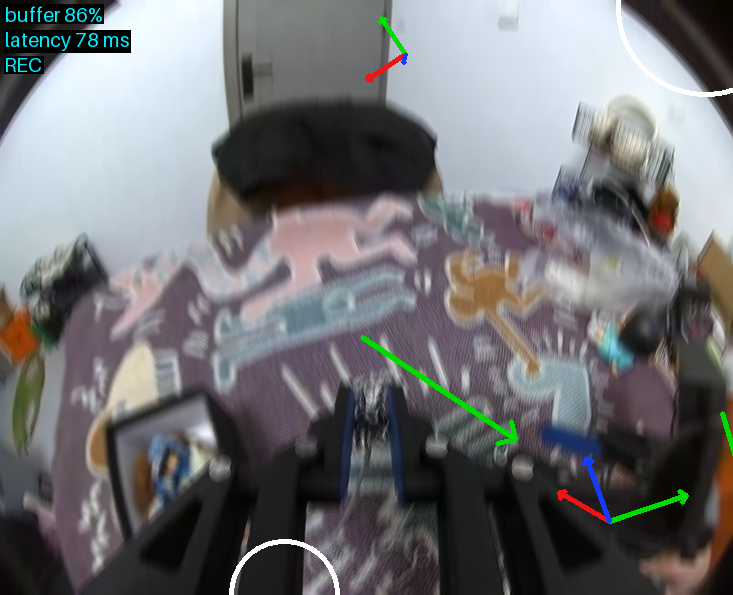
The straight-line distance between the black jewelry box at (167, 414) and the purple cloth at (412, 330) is 23.4cm.
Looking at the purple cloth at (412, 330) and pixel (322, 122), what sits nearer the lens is the purple cloth at (412, 330).
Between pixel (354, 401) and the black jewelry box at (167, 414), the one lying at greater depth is the black jewelry box at (167, 414).
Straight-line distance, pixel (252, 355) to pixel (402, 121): 56.4cm.
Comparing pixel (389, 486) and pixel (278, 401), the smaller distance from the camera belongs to pixel (389, 486).
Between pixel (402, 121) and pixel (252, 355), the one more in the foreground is pixel (252, 355).
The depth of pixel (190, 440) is 17.3cm.
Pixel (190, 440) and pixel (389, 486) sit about 15.8cm from each other.
